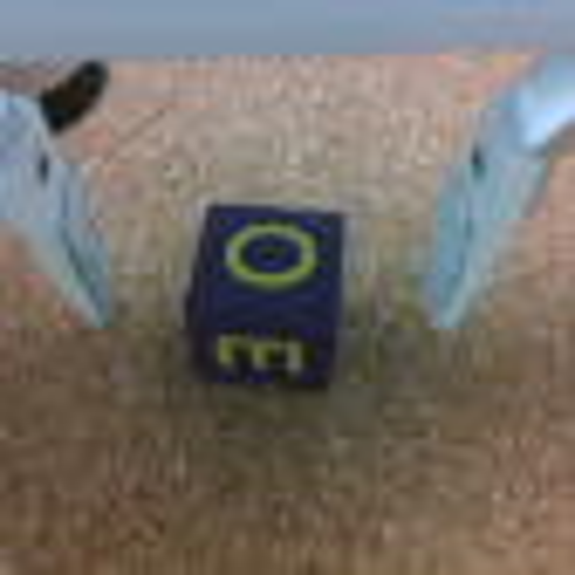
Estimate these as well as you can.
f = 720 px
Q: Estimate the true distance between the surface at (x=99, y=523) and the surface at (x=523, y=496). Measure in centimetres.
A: around 10.1 cm
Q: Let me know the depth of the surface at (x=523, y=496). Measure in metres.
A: around 0.174 m
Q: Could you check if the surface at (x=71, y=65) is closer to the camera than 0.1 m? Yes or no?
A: no
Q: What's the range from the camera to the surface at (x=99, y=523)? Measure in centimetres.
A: around 16.9 cm
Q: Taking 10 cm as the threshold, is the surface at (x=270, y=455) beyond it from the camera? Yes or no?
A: yes
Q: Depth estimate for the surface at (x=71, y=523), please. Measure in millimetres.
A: around 169 mm
